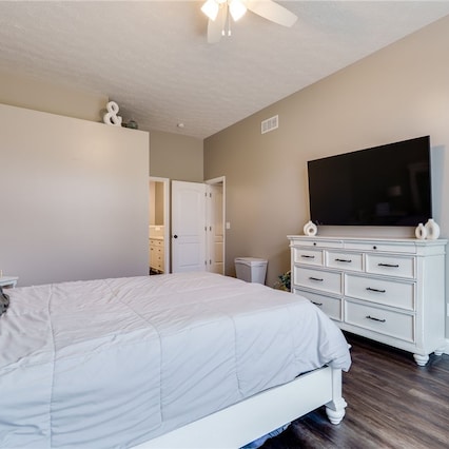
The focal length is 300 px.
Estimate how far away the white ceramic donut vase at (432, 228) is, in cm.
263.1
